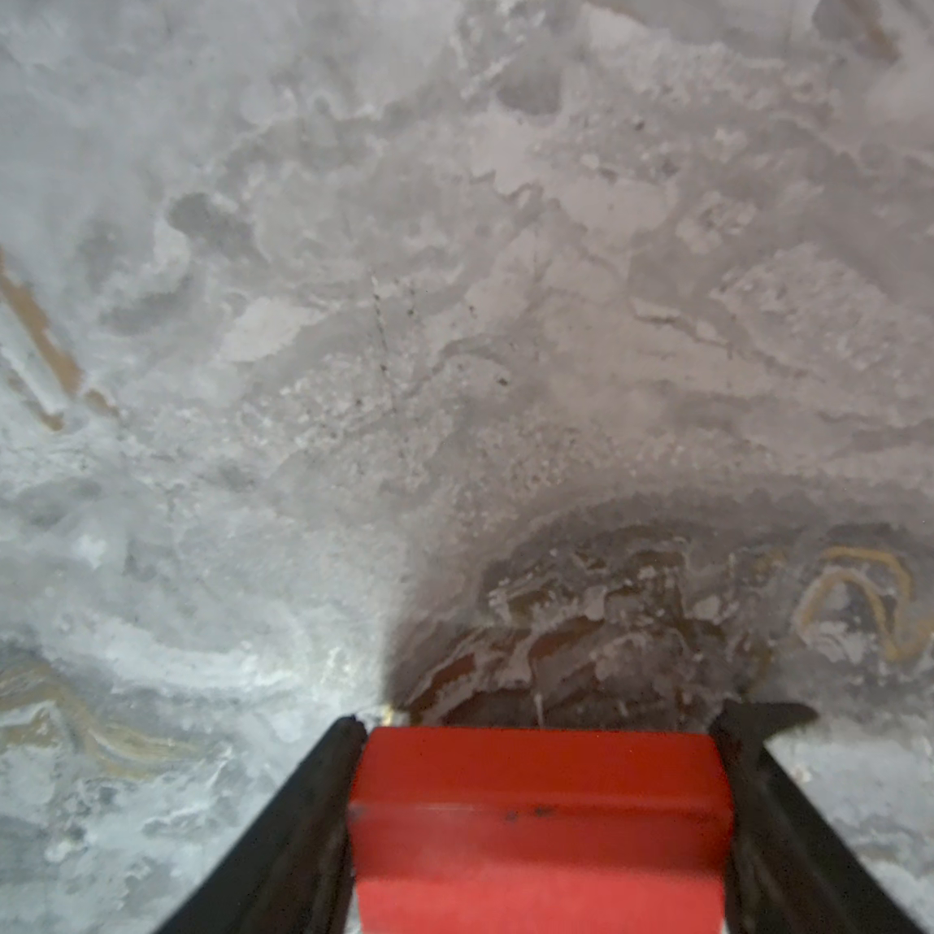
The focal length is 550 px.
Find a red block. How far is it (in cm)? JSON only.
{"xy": [510, 830], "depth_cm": 8.2}
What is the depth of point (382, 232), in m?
0.09
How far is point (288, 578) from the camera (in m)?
0.10
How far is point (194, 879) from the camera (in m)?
0.12
